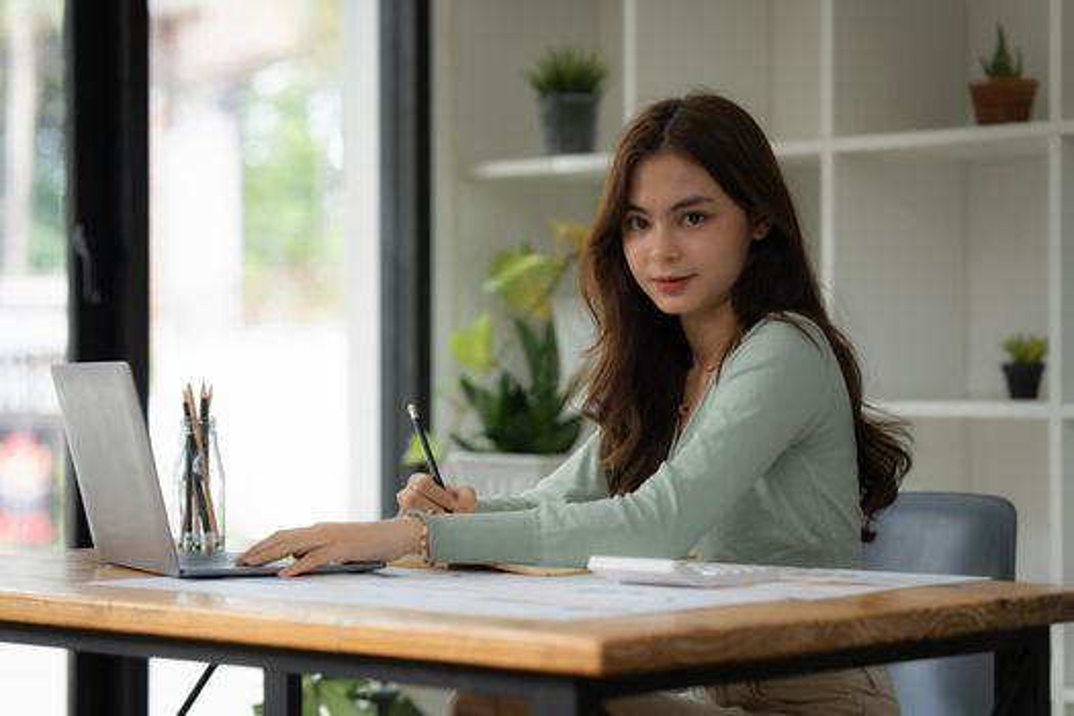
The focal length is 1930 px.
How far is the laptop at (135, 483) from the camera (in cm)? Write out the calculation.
Opposite edges: (57, 363), (227, 578)
True size ≈ 30.5 cm
Size in the image = √((227 − 57)² + (578 − 363)²) = 274 px
Depth = focal length × true size / size in the image = 1930 × 30.5 / 274 = 214.8 cm
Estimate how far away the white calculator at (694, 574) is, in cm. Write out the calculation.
Opposite edges: (586, 566), (777, 578)
True size ≈ 19.1 cm
Size in the image = √((777 − 586)² + (578 − 566)²) = 191 px
Depth = focal length × true size / size in the image = 1930 × 19.1 / 191 = 193.0 cm
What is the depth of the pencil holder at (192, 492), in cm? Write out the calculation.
Opposite edges: (205, 420), (208, 555)
True size ≈ 15.6 cm
Size in the image = √((208 − 205)² + (555 − 420)²) = 135 px
Depth = focal length × true size / size in the image = 1930 × 15.6 / 135 = 223.0 cm
